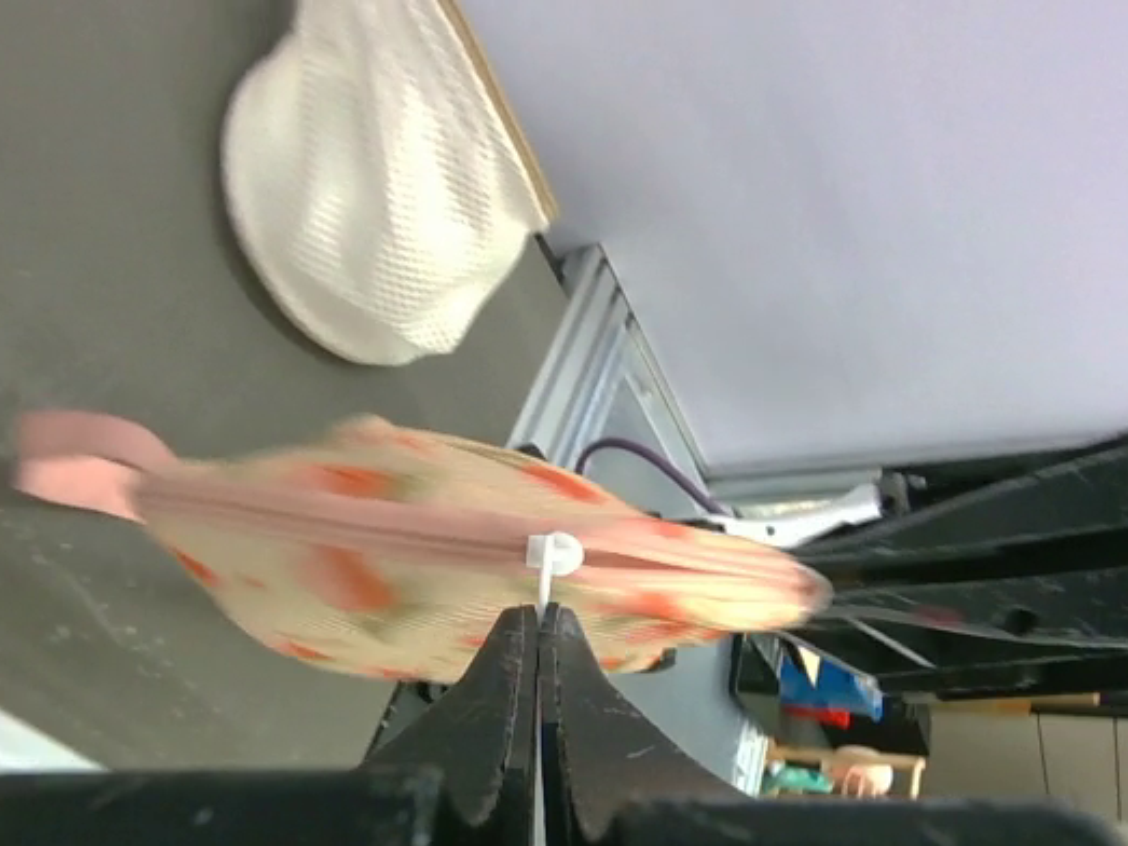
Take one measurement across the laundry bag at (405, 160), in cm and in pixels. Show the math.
True size ≈ 13.6 cm
Edges: (240, 243), (507, 110)
Size in pixels = √((507 − 240)² + (243 − 110)²) = 298 px
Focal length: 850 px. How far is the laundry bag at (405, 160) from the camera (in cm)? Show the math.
Depth = focal length × true size / size in pixels = 850 × 13.6 / 298 = 38.8 cm
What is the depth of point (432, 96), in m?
0.361
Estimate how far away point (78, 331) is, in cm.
33.4
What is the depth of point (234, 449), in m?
0.394
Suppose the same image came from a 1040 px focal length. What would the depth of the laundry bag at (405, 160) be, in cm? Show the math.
Depth = focal length × true size / size in pixels = 1040 × 13.6 / 298 = 47.5 cm
